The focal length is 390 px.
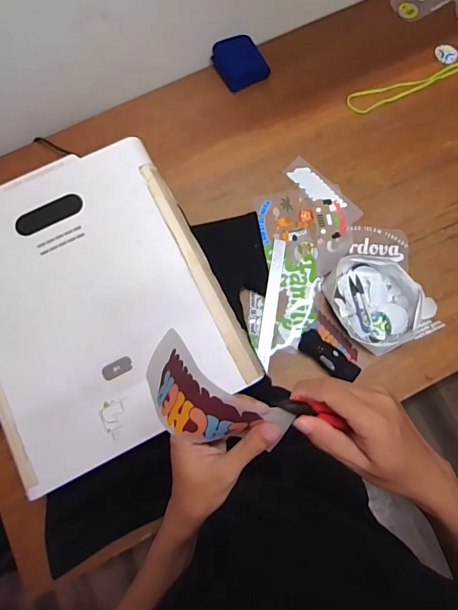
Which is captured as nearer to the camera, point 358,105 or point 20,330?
point 20,330

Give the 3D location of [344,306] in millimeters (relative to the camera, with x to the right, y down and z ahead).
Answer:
(235, 3, 799)

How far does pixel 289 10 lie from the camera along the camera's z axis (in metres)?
0.964

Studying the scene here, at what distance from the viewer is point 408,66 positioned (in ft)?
3.227

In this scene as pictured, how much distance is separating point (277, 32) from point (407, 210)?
1.855 feet

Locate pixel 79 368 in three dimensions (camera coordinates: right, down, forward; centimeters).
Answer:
(-23.8, 10.1, 62.6)

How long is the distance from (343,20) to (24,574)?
4.661 feet

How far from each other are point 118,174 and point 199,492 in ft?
1.824

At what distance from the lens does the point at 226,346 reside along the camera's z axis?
62.8 cm

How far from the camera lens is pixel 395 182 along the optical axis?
892 millimetres

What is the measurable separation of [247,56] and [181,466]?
968mm

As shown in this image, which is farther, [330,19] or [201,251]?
[330,19]

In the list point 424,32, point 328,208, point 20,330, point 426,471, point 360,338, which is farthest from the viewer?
point 424,32

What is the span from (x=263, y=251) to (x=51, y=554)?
0.682 m

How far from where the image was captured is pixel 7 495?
72.1cm

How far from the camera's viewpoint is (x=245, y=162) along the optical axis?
3.007 ft

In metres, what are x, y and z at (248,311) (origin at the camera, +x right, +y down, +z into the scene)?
(0.040, 0.014, 0.813)

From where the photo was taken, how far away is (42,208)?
69.1 cm

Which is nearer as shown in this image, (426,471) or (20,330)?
(426,471)

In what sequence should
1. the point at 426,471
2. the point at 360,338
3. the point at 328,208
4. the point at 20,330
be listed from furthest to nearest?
the point at 328,208 > the point at 360,338 > the point at 20,330 > the point at 426,471

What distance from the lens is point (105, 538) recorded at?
0.708 metres

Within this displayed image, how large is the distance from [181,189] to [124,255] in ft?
0.947

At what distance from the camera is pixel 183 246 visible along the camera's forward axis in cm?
66.9
